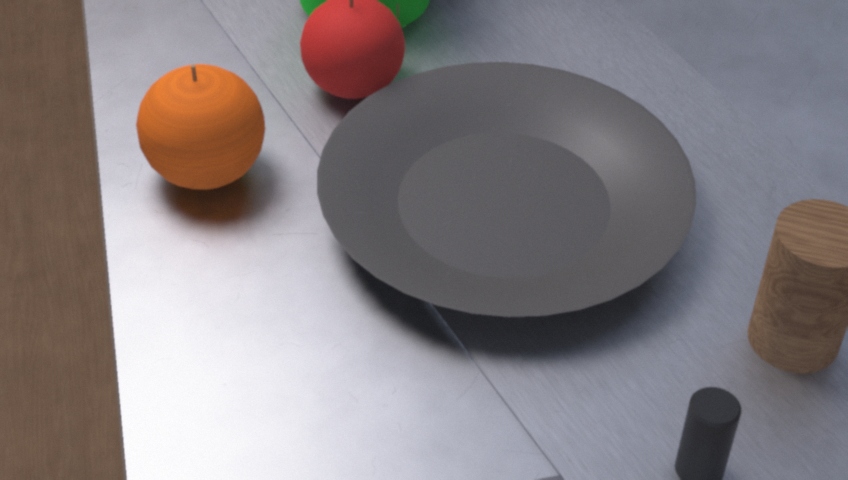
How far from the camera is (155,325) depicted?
725mm

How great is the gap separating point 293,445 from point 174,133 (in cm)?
19.7

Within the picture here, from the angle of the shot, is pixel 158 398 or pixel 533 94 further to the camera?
pixel 533 94

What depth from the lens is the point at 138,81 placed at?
874 millimetres

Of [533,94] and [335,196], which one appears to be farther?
[533,94]

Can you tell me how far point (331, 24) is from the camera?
822mm

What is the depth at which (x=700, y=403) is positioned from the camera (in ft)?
2.048

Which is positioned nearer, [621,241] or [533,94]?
[621,241]

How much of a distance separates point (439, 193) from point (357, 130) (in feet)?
0.209

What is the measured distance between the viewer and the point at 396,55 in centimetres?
83.4

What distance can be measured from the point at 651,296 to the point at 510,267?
0.079 metres

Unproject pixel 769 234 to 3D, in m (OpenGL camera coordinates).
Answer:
(0.198, 0.003, -0.777)

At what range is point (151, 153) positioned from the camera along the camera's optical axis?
2.520ft

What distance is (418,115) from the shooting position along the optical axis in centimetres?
83.0

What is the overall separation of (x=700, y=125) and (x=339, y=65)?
0.747ft

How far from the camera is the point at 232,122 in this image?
761 mm

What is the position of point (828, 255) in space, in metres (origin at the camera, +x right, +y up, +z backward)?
(0.195, -0.007, -0.654)

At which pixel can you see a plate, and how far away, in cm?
[506, 189], 79.6 cm
